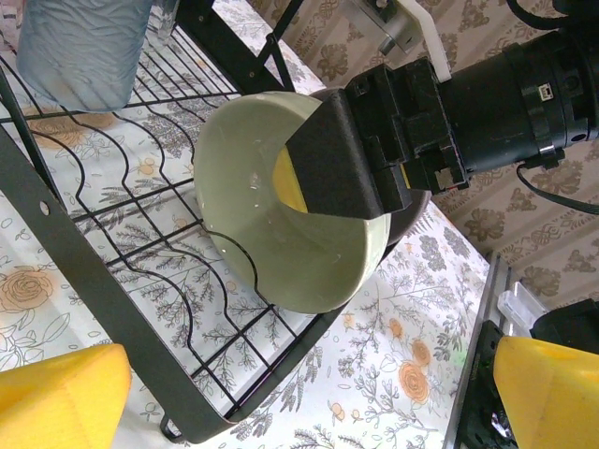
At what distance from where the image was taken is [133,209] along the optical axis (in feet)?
0.969

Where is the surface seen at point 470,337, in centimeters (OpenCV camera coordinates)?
(21.6, 14.5, 46.8)

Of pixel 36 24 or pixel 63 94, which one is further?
pixel 63 94

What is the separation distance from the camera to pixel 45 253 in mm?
238

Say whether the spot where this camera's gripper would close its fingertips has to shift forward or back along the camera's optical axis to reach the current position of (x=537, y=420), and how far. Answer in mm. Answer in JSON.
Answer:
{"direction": "back", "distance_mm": 17}

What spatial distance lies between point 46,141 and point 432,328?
16.96 inches

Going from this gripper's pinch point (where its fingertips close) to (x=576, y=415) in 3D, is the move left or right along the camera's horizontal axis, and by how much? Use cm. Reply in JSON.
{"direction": "right", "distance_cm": 4.8}

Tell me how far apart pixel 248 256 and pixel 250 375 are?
0.296 feet

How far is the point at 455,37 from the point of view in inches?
23.00

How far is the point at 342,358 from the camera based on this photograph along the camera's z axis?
0.330 metres

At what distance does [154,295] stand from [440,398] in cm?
30.1

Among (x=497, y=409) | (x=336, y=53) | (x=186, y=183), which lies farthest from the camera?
(x=336, y=53)

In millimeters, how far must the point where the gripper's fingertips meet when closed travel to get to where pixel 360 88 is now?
118

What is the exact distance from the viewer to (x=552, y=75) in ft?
0.524

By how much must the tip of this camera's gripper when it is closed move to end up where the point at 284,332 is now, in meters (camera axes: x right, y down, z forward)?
(-0.017, 0.057, 0.217)

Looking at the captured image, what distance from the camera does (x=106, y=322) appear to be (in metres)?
0.198

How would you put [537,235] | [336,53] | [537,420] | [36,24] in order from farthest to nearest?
1. [336,53]
2. [537,235]
3. [36,24]
4. [537,420]

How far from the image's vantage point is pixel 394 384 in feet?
1.140

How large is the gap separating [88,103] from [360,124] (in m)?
0.237

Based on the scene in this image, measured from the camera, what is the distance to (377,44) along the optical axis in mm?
196

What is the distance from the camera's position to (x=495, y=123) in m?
0.172

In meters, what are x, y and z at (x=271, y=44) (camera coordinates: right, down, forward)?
(-0.033, -0.193, 0.386)

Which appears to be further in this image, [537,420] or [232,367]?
[232,367]

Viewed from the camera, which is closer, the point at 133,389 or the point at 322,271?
the point at 133,389

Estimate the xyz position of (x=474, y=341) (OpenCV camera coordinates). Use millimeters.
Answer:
(223, 151, 468)

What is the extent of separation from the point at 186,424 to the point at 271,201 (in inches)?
6.44

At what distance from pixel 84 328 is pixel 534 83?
0.923 ft
